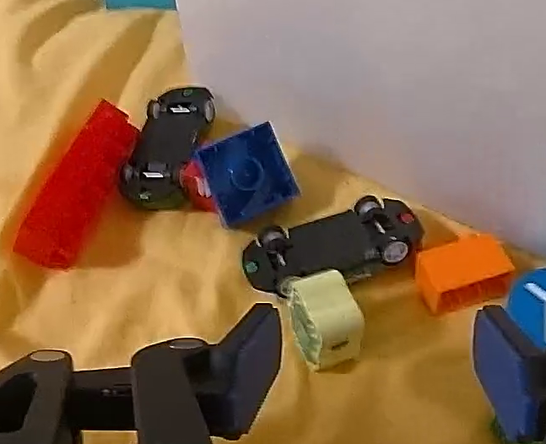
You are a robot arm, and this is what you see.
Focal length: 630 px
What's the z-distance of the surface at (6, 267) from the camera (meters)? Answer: Around 0.233 metres.
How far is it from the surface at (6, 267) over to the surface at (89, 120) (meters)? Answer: Around 0.071 metres.
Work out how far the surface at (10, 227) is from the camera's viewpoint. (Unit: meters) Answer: Around 0.243 metres.
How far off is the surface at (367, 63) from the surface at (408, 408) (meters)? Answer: Around 0.119 metres.
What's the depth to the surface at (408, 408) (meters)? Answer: Around 0.193 metres.
